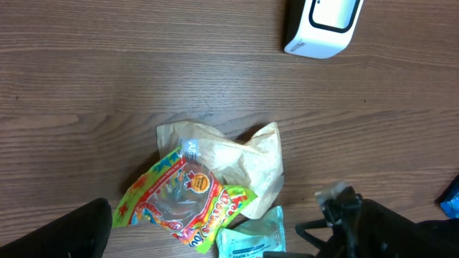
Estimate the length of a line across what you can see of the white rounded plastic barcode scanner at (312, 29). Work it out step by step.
Real span: about 9.5 cm
Edge pixels: (287, 29), (353, 29)
Apparent span = 353 - 287 = 66 px
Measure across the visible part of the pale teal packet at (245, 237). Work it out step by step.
Real span: about 10.9 cm
Edge pixels: (217, 244), (283, 228)
Apparent span = sqrt((283 - 217)^2 + (244 - 228)^2) = 68 px
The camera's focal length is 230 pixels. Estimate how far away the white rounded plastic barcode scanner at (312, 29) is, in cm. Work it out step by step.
Distance = focal length * real span / apparent span = 230 * 9.5 / 66 = 33.1 cm
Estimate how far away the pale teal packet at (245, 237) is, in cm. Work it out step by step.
Distance = focal length * real span / apparent span = 230 * 10.9 / 68 = 36.9 cm
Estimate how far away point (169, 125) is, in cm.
34.4
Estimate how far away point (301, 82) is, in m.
0.40
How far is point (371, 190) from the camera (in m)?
0.45
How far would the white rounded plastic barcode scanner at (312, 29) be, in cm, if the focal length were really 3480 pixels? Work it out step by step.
Distance = focal length * real span / apparent span = 3480 * 9.5 / 66 = 500.9 cm
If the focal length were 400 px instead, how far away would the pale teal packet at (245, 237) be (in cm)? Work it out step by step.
Distance = focal length * real span / apparent span = 400 * 10.9 / 68 = 64.1 cm
